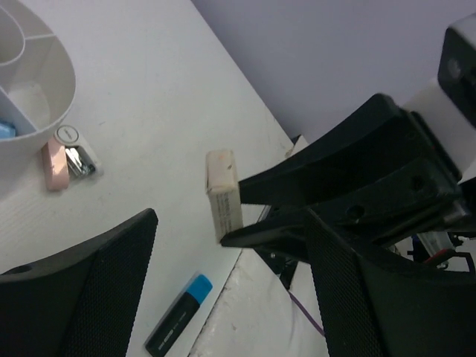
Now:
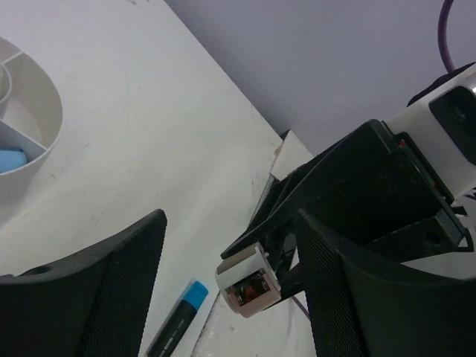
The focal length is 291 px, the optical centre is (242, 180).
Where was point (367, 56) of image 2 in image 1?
[385, 65]
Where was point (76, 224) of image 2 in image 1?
[83, 202]
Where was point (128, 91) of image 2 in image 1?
[145, 77]
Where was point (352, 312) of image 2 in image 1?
on the gripper
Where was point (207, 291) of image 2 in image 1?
[211, 286]
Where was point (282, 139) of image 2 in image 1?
[293, 143]
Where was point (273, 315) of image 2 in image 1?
[276, 319]
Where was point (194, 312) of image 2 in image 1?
[197, 306]
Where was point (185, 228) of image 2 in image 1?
[193, 219]
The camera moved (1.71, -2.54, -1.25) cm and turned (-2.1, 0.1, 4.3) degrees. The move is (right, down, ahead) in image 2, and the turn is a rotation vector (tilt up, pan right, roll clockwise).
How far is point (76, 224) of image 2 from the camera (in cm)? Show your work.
Match in image 1: (83, 202)
Lens distortion: small
Without the rotation = (83, 202) rotated by (2.1, -0.1, -4.3) degrees = (84, 203)
Parallax in y = 203 − 224 = -21 px
Pixels from centre = 203 − 180 = 23 px
Depth = (focal length × move down − pixels from centre × move ahead) ÷ parallax = (291 × (-2.54) − 23 × (-1.25)) ÷ (-21) = (-739.14 − (-28.75)) ÷ (-21) = -710.39 ÷ (-21) = 33.8 cm
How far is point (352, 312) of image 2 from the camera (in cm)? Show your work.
Match in image 1: it moves with the camera, so can't triangulate
Depth ≈ 7.1 cm
